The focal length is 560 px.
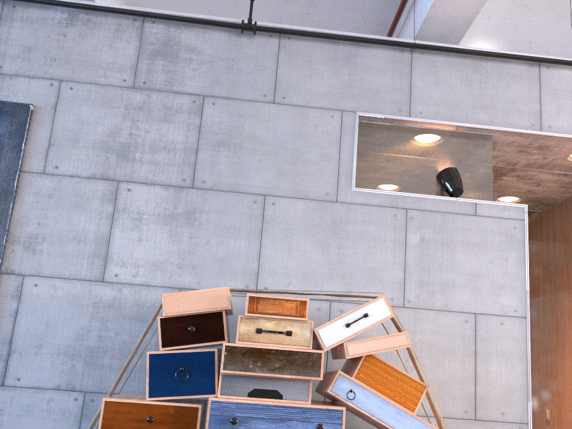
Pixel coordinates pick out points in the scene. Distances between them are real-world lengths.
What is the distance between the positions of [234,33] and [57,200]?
1750 millimetres

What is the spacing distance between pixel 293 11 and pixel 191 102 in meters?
1.63

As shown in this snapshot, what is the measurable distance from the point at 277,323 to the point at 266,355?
0.18 meters

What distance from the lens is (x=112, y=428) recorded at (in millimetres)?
2813

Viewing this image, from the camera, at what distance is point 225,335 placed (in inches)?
117

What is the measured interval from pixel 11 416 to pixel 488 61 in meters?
4.12

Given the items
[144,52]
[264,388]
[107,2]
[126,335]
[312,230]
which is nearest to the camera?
[264,388]

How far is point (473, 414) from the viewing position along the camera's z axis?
3.60 m

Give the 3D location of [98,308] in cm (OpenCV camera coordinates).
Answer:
(-121, 61, 363)

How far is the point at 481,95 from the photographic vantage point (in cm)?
421

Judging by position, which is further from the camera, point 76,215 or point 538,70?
point 538,70

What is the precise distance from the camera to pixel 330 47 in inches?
166

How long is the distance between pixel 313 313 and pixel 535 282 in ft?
11.0

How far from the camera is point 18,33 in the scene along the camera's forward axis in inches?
161

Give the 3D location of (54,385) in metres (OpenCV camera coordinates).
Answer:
(-1.44, 1.07, 3.49)

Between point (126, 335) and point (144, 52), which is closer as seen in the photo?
point (126, 335)

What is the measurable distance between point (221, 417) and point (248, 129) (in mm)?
2030

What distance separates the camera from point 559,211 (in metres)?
5.62

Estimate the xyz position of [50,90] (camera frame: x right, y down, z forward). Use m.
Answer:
(-1.65, -0.87, 3.99)

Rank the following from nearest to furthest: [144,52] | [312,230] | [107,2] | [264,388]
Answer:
[264,388], [312,230], [144,52], [107,2]

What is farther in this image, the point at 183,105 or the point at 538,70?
the point at 538,70

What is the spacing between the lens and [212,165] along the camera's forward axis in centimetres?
393

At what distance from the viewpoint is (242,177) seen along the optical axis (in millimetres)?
3918
